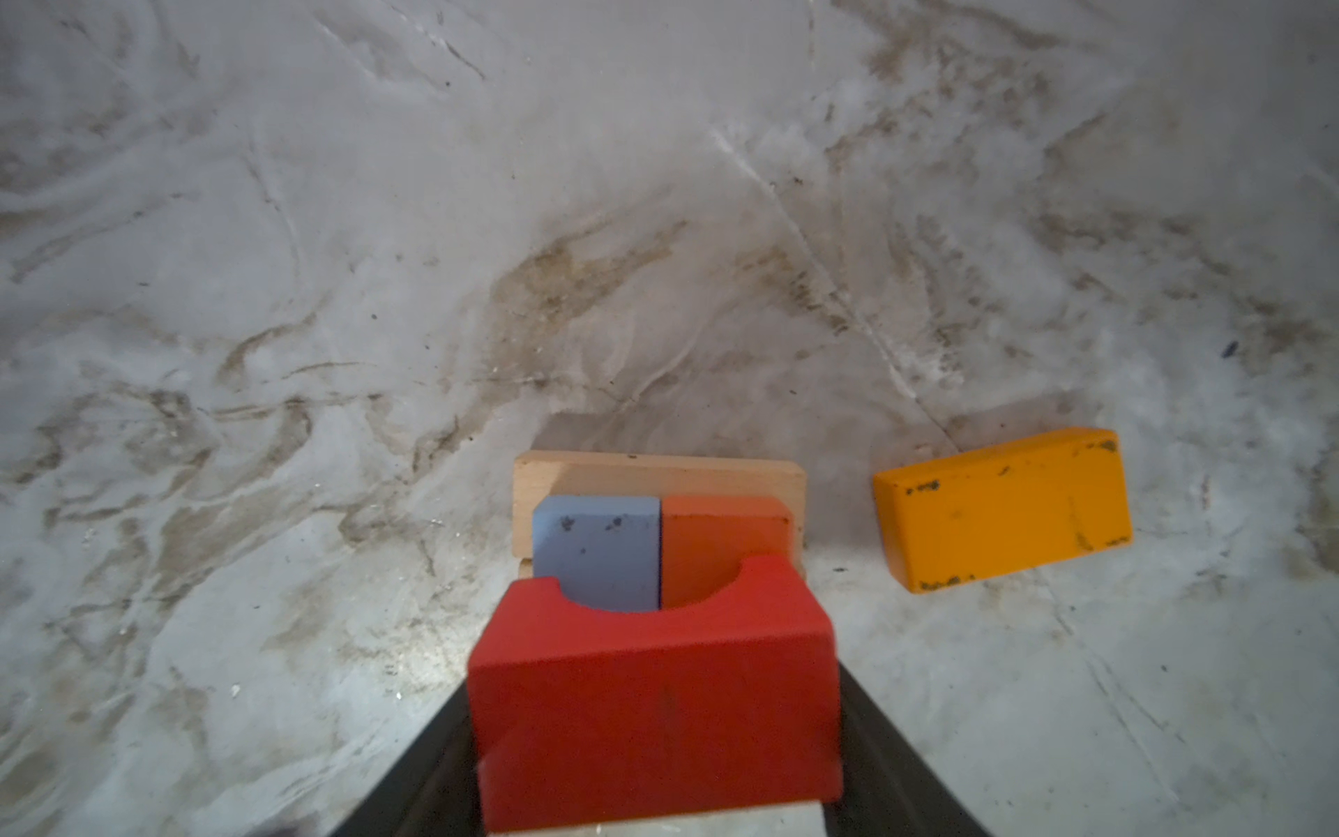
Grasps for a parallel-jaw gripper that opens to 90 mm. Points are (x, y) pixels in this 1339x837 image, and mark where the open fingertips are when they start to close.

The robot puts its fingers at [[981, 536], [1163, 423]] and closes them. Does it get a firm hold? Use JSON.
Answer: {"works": false, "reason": "finger_hits_object"}

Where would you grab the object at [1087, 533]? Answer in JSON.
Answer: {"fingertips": [[971, 405], [1000, 596]]}

